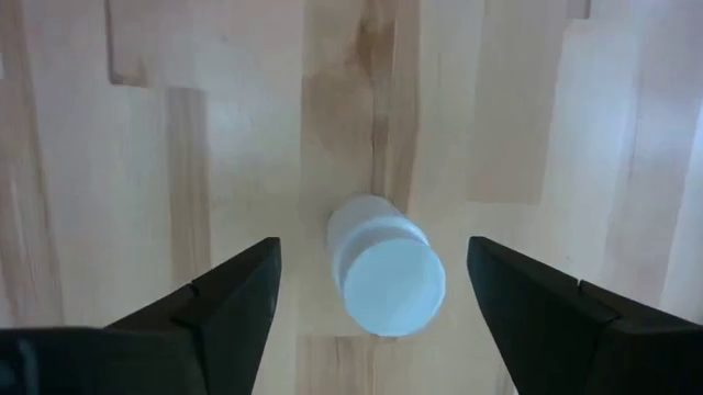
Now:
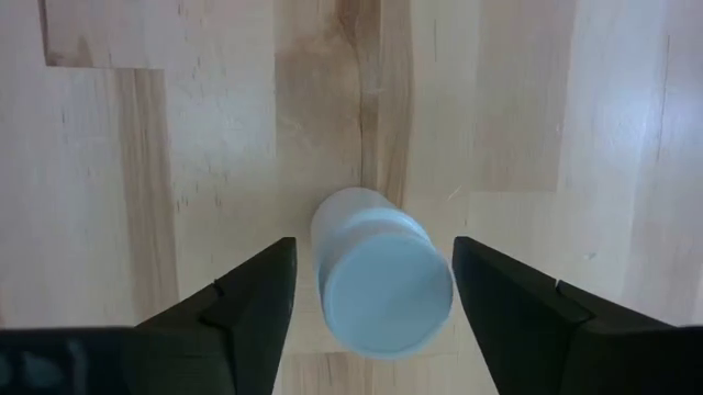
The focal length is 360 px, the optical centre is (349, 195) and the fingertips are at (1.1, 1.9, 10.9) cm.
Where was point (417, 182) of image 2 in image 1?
[420, 192]
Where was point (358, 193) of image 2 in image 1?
[369, 200]
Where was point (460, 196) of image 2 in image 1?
[458, 205]
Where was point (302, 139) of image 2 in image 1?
[322, 152]
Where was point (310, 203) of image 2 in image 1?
[327, 207]
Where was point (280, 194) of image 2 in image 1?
[302, 198]
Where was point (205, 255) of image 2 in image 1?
[235, 245]
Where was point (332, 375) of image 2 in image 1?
[340, 356]
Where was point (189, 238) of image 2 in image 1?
[222, 232]
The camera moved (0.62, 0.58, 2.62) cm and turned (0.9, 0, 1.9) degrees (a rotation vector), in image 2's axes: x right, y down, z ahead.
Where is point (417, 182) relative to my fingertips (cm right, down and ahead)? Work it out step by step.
In image 1: (420, 192)
Lens distortion: small
With the camera's turn undone = (420, 192) rotated by (-0.9, 0, -1.9) degrees = (420, 195)
Disparity in y = 195 - 182 = 13 px
Pixels from centre = 195 - 195 = 0 px
Depth = (focal length * move down - pixels from centre * move ahead) / disparity = (360 * 0.58 - 0 * 2.62) / 13 = (208.8 - 0) / 13 = 208.8 / 13 = 16.1 cm
Right of the camera = (x - centre x) * depth / focal length = (417 - 349) * 16.1 / 360 = 3.0 cm
Down from the camera = (y - centre y) * depth / focal length = (182 - 195) * 16.1 / 360 = -0.6 cm
From the fingertips = (right, down, depth) - fingertips = (3.0, -0.6, 16.1) - (1.1, 1.9, 10.9) = (1.9, -2.5, 5.2) cm
Between the fingers? no
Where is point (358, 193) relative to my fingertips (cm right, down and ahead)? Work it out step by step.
In image 1: (369, 200)
Lens distortion: small
With the camera's turn undone = (369, 200) rotated by (-0.9, 0, -1.9) degrees = (369, 205)
Disparity in y = 205 - 193 = 12 px
Pixels from centre = 205 - 195 = 10 px
Depth = (focal length * move down - pixels from centre * move ahead) / disparity = (360 * 0.58 - 10 * 2.62) / 12 = (208.8 - 26.2) / 12 = 182.6 / 12 = 15.2 cm
Right of the camera = (x - centre x) * depth / focal length = (358 - 349) * 15.2 / 360 = 0.4 cm
Down from the camera = (y - centre y) * depth / focal length = (193 - 195) * 15.2 / 360 = -0.1 cm
From the fingertips = (right, down, depth) - fingertips = (0.4, -0.1, 15.2) - (1.1, 1.9, 10.9) = (-0.7, -2.0, 4.3) cm
Between the fingers? no
